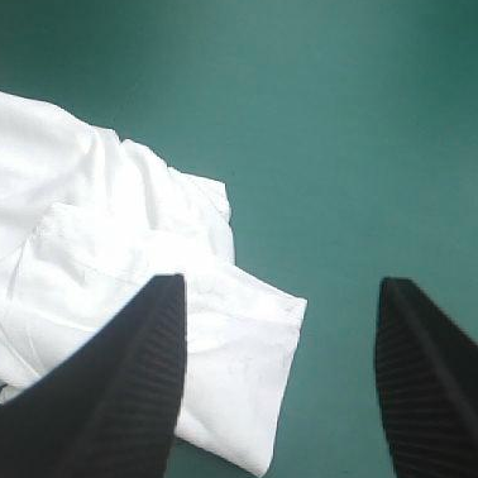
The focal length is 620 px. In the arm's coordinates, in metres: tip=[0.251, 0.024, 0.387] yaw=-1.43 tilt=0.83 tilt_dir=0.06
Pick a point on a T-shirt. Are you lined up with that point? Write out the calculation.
T-shirt: pixel (38, 225)
Going straight down, the gripper lands at: (227, 423)
Offset right in the picture ≈ -0.133 m
Offset up in the picture ≈ 0.119 m
Picture right, in the arm's axes = (cos(yaw), sin(yaw)) = (cos(-1.43), sin(-1.43)) = (0.140, -0.990)
Picture up, in the arm's axes = (-sin(yaw), cos(yaw)) = (0.990, 0.140)
Move = offset right * picture right + offset up * picture up = -0.133 * (0.140, -0.990) + 0.119 * (0.990, 0.140) = (0.099, 0.148) m
Target = tip + move = (0.251, 0.024) + (0.099, 0.148) = (0.350, 0.172) m
Distance to move = sqrt(0.099^2 + 0.148^2) = 0.178 m
Lined up (within 0.02 m)? 0.178 >= 0.02, so no
